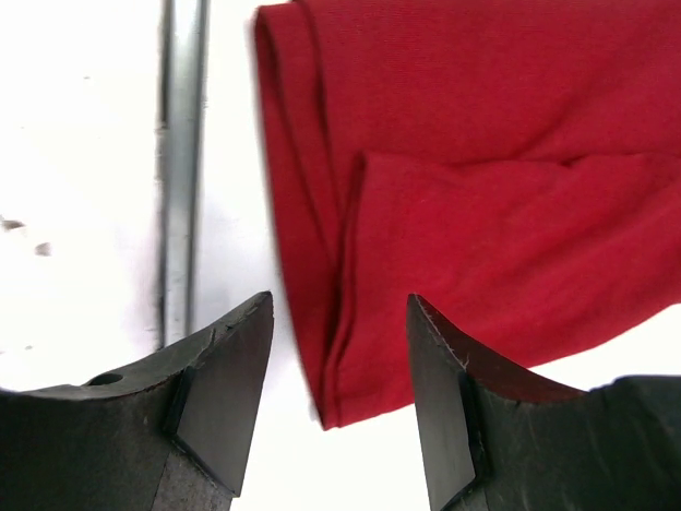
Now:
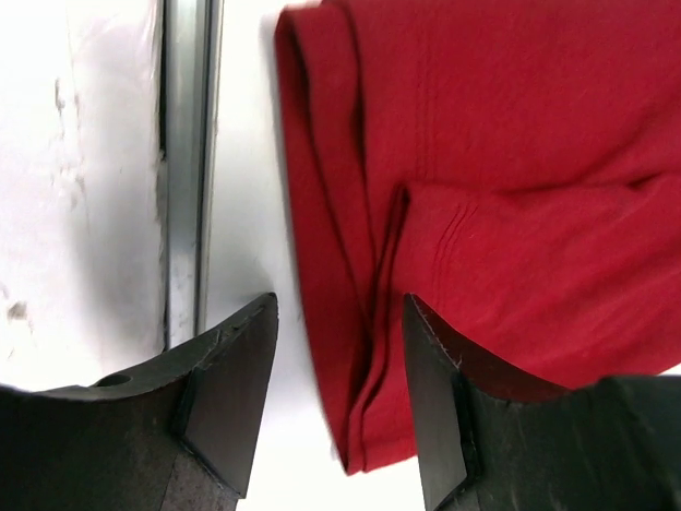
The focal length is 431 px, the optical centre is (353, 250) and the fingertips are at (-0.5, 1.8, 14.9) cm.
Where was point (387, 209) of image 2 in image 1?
[349, 174]
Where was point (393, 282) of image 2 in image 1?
[356, 240]
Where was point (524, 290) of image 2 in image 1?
[475, 256]
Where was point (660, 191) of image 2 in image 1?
[590, 168]
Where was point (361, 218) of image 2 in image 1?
[327, 182]
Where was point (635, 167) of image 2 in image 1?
[563, 147]
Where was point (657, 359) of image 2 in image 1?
[606, 328]
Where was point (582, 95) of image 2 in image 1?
[510, 83]
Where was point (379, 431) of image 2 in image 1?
[351, 386]
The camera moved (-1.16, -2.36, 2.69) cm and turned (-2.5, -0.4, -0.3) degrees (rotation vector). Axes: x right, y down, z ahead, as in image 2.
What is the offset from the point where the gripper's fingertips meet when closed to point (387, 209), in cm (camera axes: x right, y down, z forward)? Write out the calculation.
In image 1: (349, 174)
Lens distortion: small
Corrected for the turn = (349, 174) rotated by (2.5, 0.4, 0.3) degrees = (352, 154)
Shift in y = 154 − 209 = -55 px
Pixels from centre = 154 − 250 = -96 px
Depth = (focal length × move down − pixels from centre × move ahead) / shift = (431 × (-2.36) − (-96) × 2.69) / (-55) = (-1017.16 − (-258.24)) / (-55) = -758.92 / (-55) = 13.8 cm
Right of the camera = (x − centre x) × depth / focal length = (387 − 353) × 13.8 / 431 = 1.1 cm
Down from the camera = (y − centre y) × depth / focal length = (209 − 250) × 13.8 / 431 = -1.3 cm
Offset = (right, down, depth) − fingertips = (1.1, -1.3, 13.8) − (-0.5, 1.8, 14.9) = (1.6, -3.1, -1.1) cm
Would closing now pinch that exact spot? no
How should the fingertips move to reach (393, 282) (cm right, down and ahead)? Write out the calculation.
In image 1: (356, 240)
Lens distortion: small
Corrected for the turn = (356, 240) rotated by (2.5, 0.4, 0.3) degrees = (359, 221)
Shift in y = 221 − 282 = -61 px
Pixels from centre = 221 − 250 = -29 px
Depth = (focal length × move down − pixels from centre × move ahead) / shift = (431 × (-2.36) − (-29) × 2.69) / (-61) = (-1017.16 − (-78.01)) / (-61) = -939.15 / (-61) = 15.4 cm
Right of the camera = (x − centre x) × depth / focal length = (393 − 353) × 15.4 / 431 = 1.4 cm
Down from the camera = (y − centre y) × depth / focal length = (282 − 250) × 15.4 / 431 = 1.1 cm
Offset = (right, down, depth) − fingertips = (1.4, 1.1, 15.4) − (-0.5, 1.8, 14.9) = (1.9, -0.7, 0.5) cm
Would closing now pinch that exact spot? maybe
